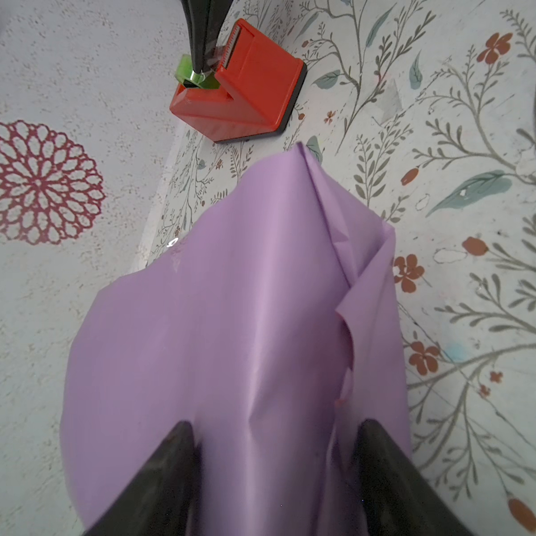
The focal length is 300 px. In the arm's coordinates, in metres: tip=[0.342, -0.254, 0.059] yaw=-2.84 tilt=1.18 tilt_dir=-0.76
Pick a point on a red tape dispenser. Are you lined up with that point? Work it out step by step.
Red tape dispenser: at (239, 110)
Where the gripper would land if lowered straight down: (278, 438)
Error right in the picture ~ -0.074 m
Error up in the picture ~ 0.237 m
Picture right, in the arm's axes = (cos(yaw), sin(yaw)) = (cos(-2.84), sin(-2.84)) = (-0.955, -0.297)
Picture up, in the arm's axes = (-sin(yaw), cos(yaw)) = (0.297, -0.955)
Move = error right * picture right + error up * picture up = -0.074 * (-0.955, -0.297) + 0.237 * (0.297, -0.955) = (0.141, -0.204) m
Target = tip + move = (0.342, -0.254) + (0.141, -0.204) = (0.483, -0.458) m
Distance to move = sqrt(0.141**2 + (-0.204)**2) = 0.248 m
Lined up (within 0.02 m)? 0.248 >= 0.02, so no
